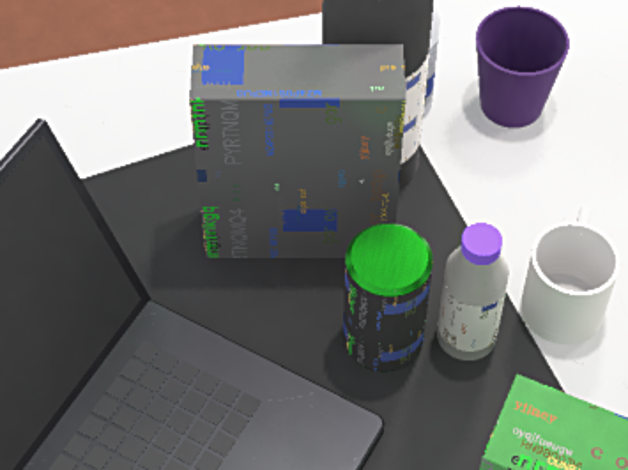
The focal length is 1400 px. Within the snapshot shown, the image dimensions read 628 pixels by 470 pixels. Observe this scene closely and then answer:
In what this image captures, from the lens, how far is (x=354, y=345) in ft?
3.681

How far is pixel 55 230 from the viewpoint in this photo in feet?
3.467

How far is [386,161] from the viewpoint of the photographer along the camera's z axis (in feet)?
3.572

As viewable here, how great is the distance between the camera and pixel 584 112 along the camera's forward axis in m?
1.295

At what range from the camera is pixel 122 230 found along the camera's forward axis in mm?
1217

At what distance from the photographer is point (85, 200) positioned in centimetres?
107.8

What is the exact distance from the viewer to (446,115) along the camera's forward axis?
50.90 inches

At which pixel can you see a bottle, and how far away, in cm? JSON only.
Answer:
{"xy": [473, 294], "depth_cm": 106.5}

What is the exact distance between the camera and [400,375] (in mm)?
1138
